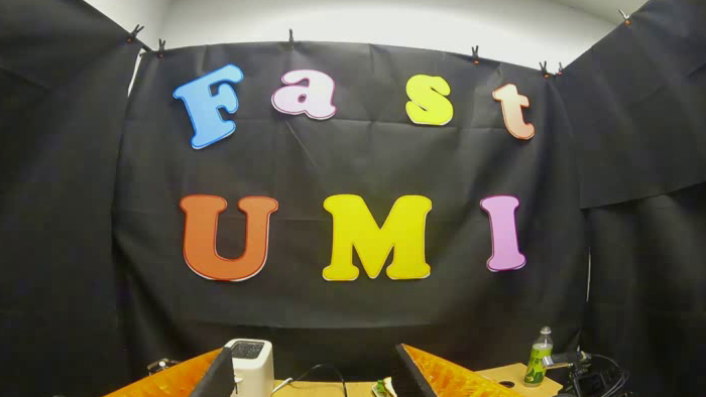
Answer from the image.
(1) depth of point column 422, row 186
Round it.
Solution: Roughly 43 in.
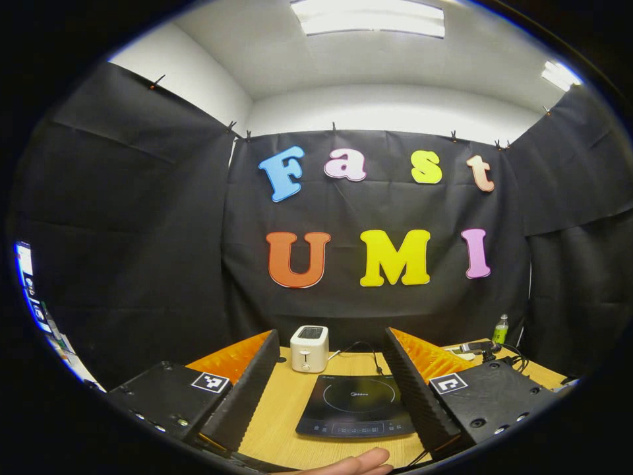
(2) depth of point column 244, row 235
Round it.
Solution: Roughly 41 in.
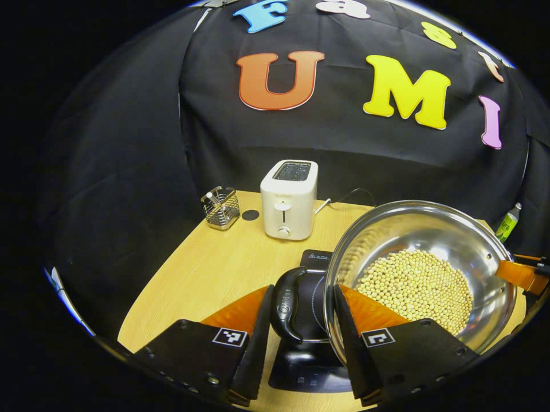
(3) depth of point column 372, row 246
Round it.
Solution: Roughly 8 in.
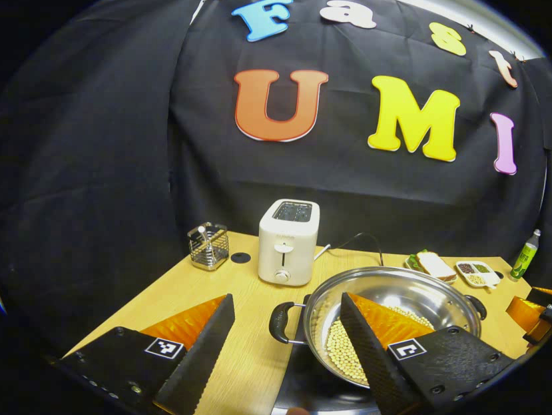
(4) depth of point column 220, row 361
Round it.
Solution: Roughly 9 in.
